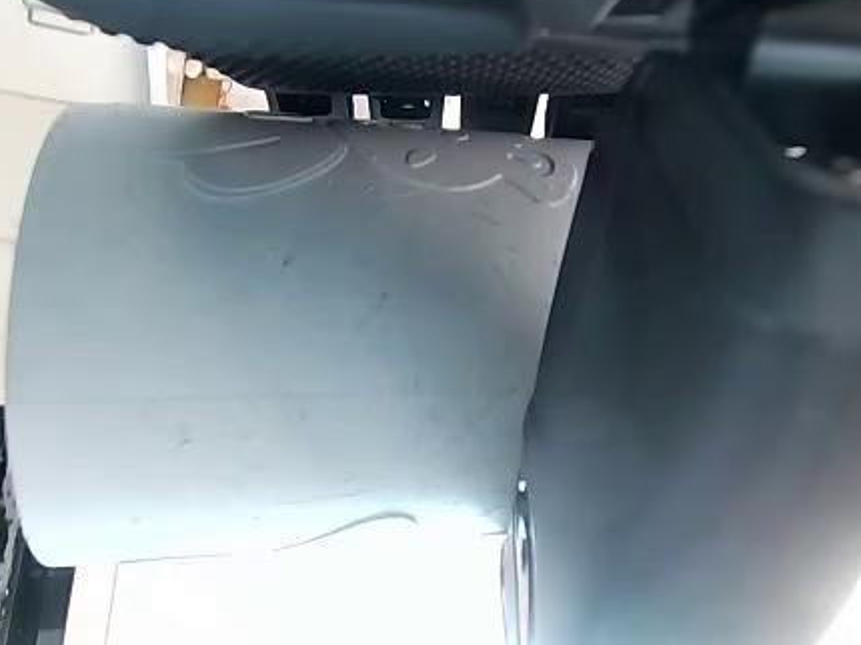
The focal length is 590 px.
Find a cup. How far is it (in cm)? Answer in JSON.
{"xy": [269, 329], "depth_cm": 7.4}
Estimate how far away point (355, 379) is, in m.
0.075
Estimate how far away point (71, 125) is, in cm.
8.0
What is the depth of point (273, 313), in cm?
7.5
